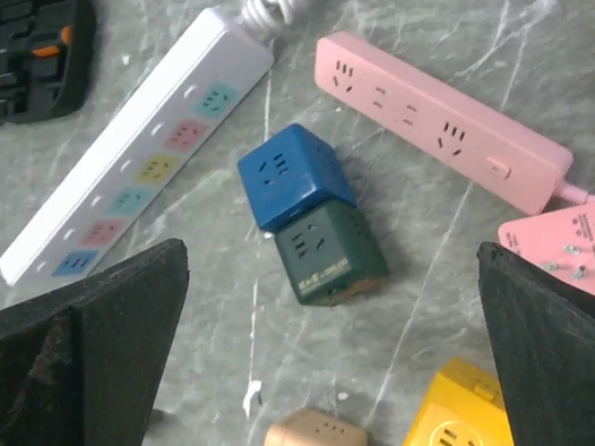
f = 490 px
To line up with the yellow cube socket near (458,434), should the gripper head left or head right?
right
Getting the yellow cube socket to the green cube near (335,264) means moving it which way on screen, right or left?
left
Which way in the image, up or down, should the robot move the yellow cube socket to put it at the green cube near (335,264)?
up
